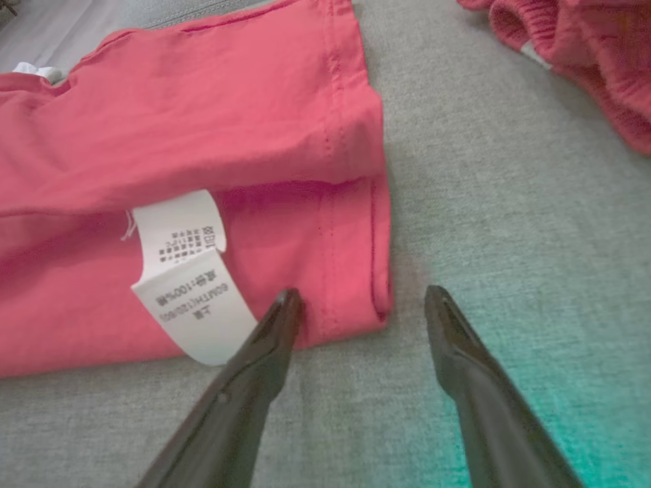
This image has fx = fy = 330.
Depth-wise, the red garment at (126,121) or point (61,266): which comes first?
I'd say point (61,266).

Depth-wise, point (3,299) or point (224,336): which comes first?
I'd say point (224,336).

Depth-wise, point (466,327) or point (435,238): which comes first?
I'd say point (466,327).

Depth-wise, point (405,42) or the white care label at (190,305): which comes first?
I'd say the white care label at (190,305).

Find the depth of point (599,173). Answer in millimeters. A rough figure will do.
Estimated at 103 millimetres.

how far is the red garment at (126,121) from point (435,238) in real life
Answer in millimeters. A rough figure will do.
It's about 173 millimetres.

